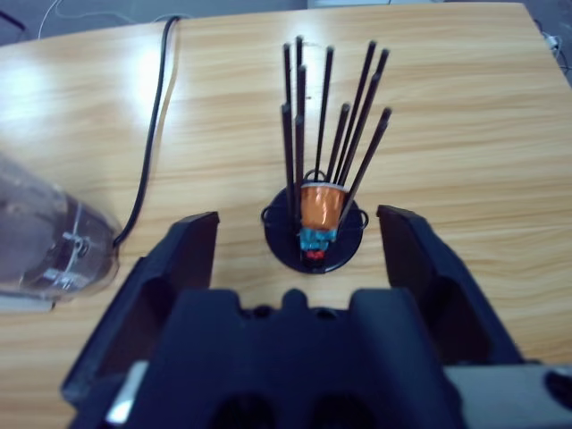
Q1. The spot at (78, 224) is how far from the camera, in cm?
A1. ~23.6 cm

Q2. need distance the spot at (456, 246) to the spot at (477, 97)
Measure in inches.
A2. ~8.6 in

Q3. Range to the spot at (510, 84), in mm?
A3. ~365 mm

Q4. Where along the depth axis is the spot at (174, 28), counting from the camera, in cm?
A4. ~40.5 cm

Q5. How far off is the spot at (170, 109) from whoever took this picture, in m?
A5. ~0.357 m

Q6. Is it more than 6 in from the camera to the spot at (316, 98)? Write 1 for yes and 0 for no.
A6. 1

